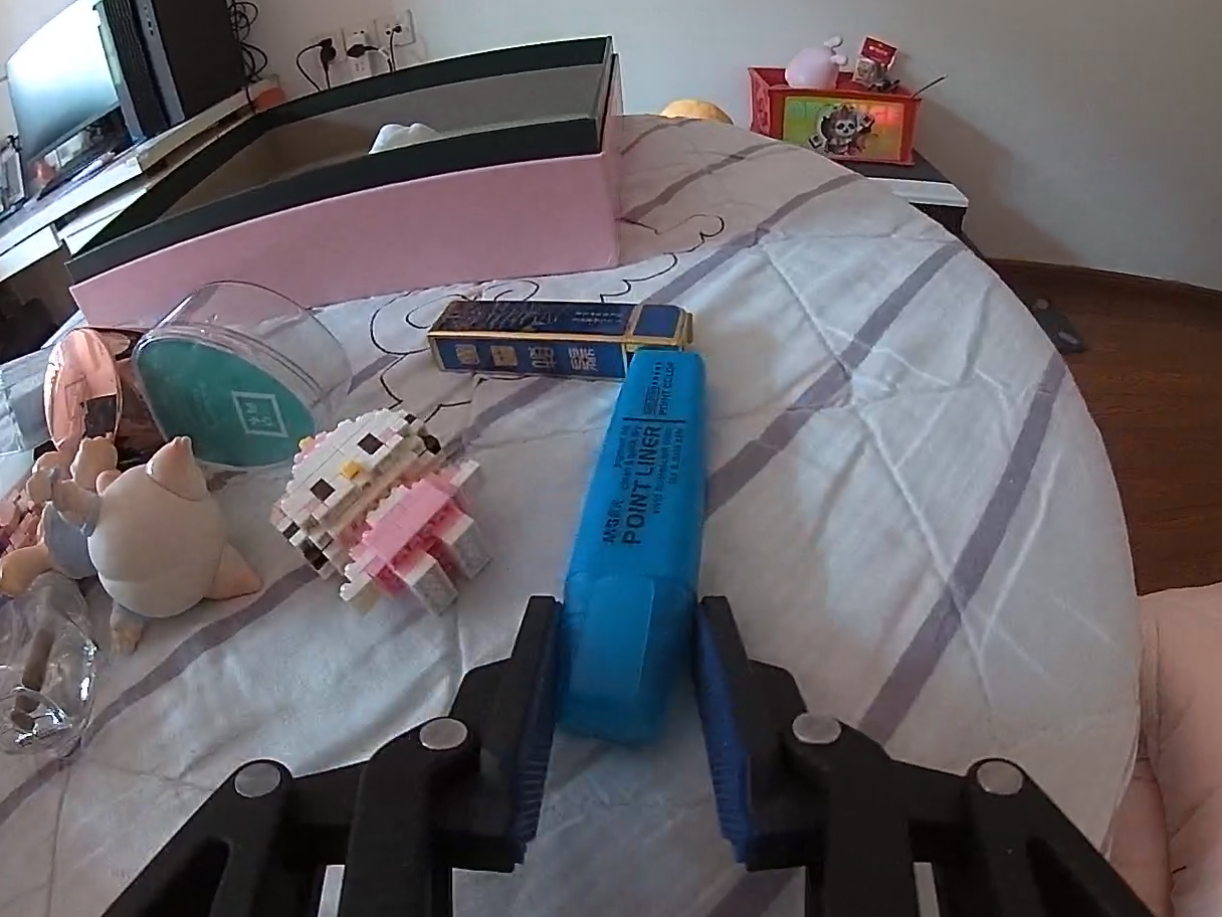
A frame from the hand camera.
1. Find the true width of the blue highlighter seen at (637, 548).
The blue highlighter seen at (637, 548): about 2.4 cm.
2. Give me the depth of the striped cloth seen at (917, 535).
It's 12.9 cm away.
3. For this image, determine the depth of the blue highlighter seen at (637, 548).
Its depth is about 11.6 cm.
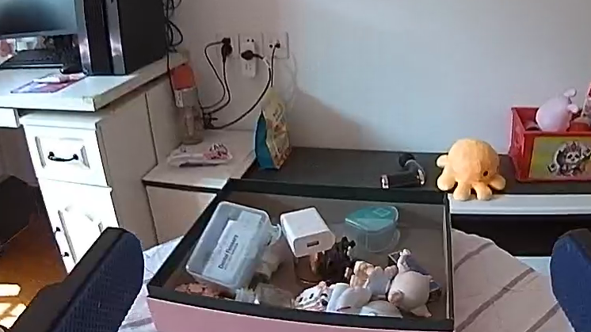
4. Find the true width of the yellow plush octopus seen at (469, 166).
The yellow plush octopus seen at (469, 166): about 15.4 cm.
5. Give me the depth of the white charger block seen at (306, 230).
It's 46.0 cm away.
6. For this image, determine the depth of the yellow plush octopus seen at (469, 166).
Its depth is about 127.5 cm.
